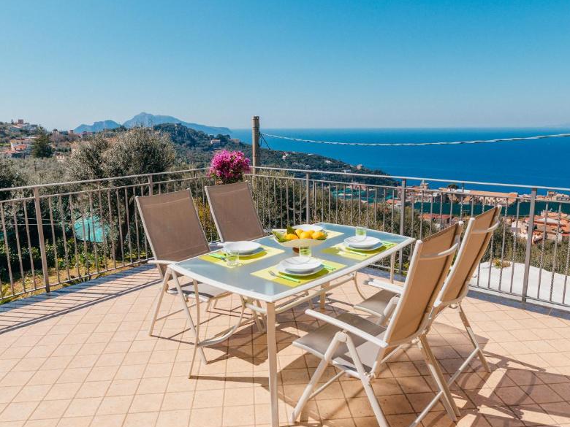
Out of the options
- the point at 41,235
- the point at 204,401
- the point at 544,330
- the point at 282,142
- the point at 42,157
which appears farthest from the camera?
the point at 42,157

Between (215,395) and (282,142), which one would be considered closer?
(215,395)

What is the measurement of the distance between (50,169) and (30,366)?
42.7 feet

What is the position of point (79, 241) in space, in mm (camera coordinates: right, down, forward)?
(-7073, 984, 14231)

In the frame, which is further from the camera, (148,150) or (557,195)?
(148,150)

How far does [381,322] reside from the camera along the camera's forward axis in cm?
253

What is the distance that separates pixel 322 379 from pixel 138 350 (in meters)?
1.44

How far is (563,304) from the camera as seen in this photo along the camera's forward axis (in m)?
3.77

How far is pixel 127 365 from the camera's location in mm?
2951

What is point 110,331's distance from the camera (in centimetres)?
349

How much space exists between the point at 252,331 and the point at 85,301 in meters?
1.85

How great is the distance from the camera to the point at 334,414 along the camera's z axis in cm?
236

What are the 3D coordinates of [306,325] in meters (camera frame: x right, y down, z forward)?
(0.19, 0.97, 3.57)

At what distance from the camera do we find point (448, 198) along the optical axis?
433 cm

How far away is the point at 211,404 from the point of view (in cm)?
247

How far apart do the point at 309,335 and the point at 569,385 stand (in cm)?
176

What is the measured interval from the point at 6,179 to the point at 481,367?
1383 cm

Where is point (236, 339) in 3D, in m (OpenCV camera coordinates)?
(-0.39, 1.02, 3.33)

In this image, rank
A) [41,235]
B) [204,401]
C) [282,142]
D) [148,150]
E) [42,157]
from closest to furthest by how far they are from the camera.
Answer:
[204,401] < [41,235] < [282,142] < [148,150] < [42,157]

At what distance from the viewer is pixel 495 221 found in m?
2.42

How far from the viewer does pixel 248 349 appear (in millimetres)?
3157

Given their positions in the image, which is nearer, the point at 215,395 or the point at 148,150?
the point at 215,395

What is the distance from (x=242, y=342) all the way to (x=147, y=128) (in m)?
10.4
